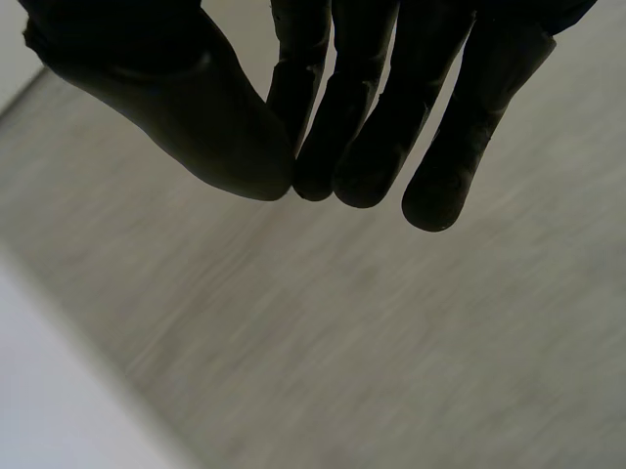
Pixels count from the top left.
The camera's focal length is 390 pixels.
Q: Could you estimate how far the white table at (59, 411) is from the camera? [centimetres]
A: About 46.0 centimetres.
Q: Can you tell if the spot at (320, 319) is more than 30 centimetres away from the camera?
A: Yes.
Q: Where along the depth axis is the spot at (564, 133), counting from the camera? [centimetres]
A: About 57.8 centimetres.
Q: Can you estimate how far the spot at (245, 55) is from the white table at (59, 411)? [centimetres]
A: About 61.8 centimetres.
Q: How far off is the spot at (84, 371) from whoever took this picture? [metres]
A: About 0.559 metres.
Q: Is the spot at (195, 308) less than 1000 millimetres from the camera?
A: Yes.
